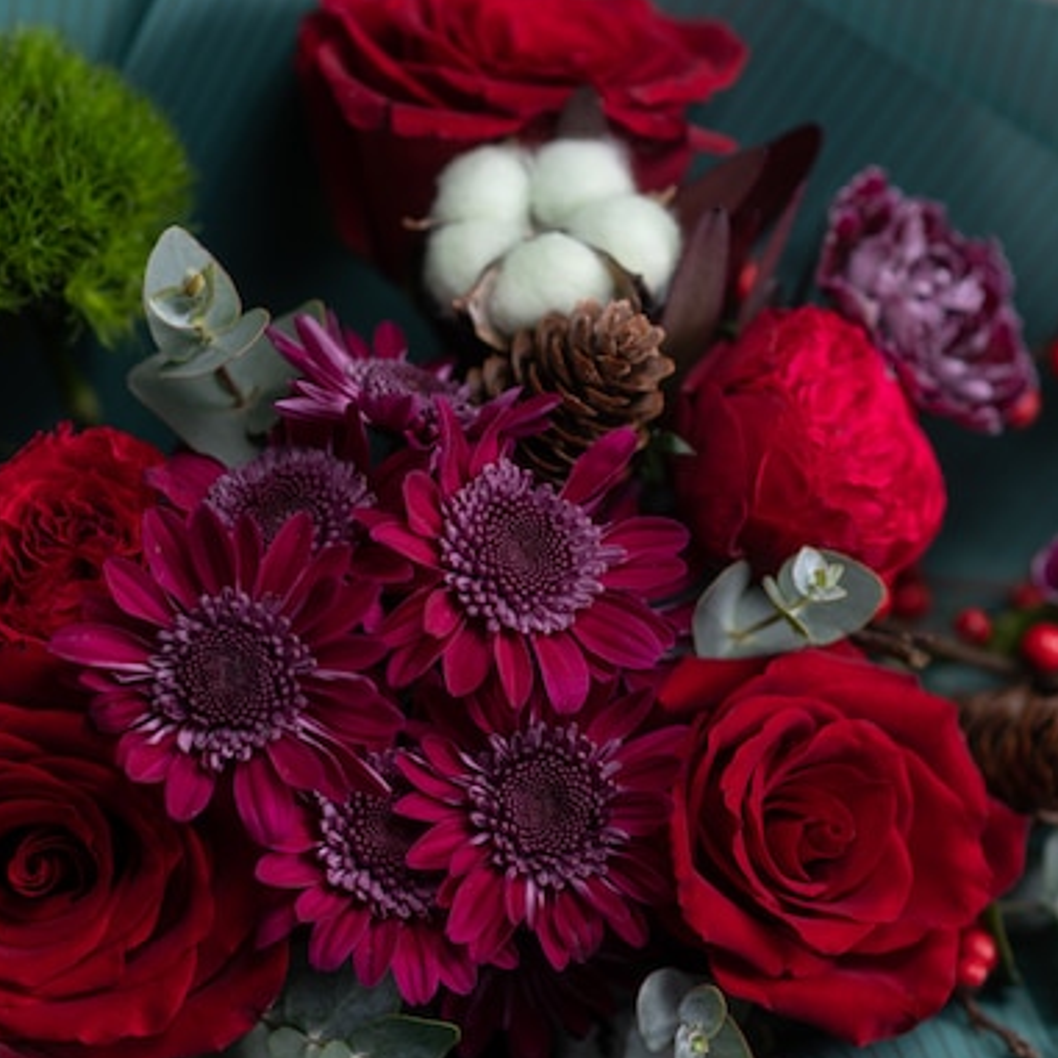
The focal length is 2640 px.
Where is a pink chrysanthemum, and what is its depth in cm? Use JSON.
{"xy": [234, 665], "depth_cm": 45.1}
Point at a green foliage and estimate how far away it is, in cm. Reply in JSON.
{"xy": [15, 184], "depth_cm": 50.9}
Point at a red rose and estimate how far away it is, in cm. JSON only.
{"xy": [31, 881], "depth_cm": 47.4}
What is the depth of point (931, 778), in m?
0.489
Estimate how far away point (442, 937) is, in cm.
47.0
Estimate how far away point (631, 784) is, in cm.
47.5
